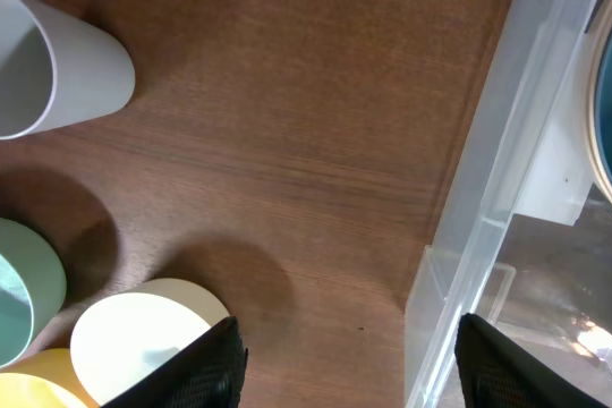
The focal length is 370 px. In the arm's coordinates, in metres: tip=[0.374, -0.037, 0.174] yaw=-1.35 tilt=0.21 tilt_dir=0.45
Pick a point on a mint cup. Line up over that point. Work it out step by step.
Mint cup: at (27, 271)
Going straight down, the gripper lands at: (365, 188)
Gap right in the picture ≈ -0.241 m
Gap up in the picture ≈ -0.058 m
Picture right, in the arm's axes = (cos(yaw), sin(yaw)) = (cos(-1.35), sin(-1.35)) = (0.219, -0.976)
Picture up, in the arm's axes = (-sin(yaw), cos(yaw)) = (0.976, 0.219)
Move = gap right × picture right + gap up × picture up = -0.241 × (0.219, -0.976) + (-0.058) × (0.976, 0.219) = (-0.109, 0.223) m
Target = tip + move = (0.374, -0.037) + (-0.109, 0.223) = (0.265, 0.186) m
Length of the move = √((-0.109)² + 0.223²) = 0.248 m
Lined up before moving (within 0.02 m)? 0.248 ≥ 0.02, so no
